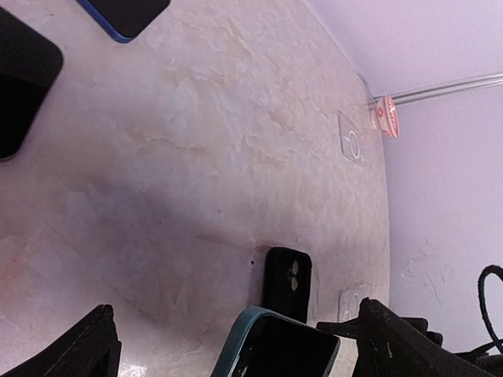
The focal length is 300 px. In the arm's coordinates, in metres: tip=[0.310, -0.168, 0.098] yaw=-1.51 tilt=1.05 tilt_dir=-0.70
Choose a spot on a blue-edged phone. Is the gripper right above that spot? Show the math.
Blue-edged phone: at (267, 343)
Spot straight below the gripper: (110, 289)
Gap right in the image ≈ 0.024 m
Gap up in the image ≈ -0.015 m
Image right, in the arm's axes = (cos(yaw), sin(yaw)) = (cos(-1.51), sin(-1.51)) = (0.061, -0.998)
Image up, in the arm's axes = (-sin(yaw), cos(yaw)) = (0.998, 0.061)
Move = gap right × image right + gap up × image up = 0.024 × (0.061, -0.998) + (-0.015) × (0.998, 0.061) = (-0.014, -0.025) m
Goal = tip + move = (0.310, -0.168) + (-0.014, -0.025) = (0.296, -0.193) m
Length of the move = √((-0.014)² + (-0.025)²) = 0.029 m
Lined up (within 0.02 m)? 0.029 ≥ 0.02, so no
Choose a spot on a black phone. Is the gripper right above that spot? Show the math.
Black phone: at (9, 65)
Spot straight below the gripper: (110, 289)
Gap right in the image ≈ -0.074 m
Gap up in the image ≈ 0.109 m
Image right, in the arm's axes = (cos(yaw), sin(yaw)) = (cos(-1.51), sin(-1.51)) = (0.061, -0.998)
Image up, in the arm's axes = (-sin(yaw), cos(yaw)) = (0.998, 0.061)
Move = gap right × image right + gap up × image up = -0.074 × (0.061, -0.998) + 0.109 × (0.998, 0.061) = (0.104, 0.081) m
Goal = tip + move = (0.310, -0.168) + (0.104, 0.081) = (0.414, -0.087) m
Length of the move = √(0.104² + 0.081²) = 0.132 m
Lined up (within 0.02 m)? 0.132 ≥ 0.02, so no
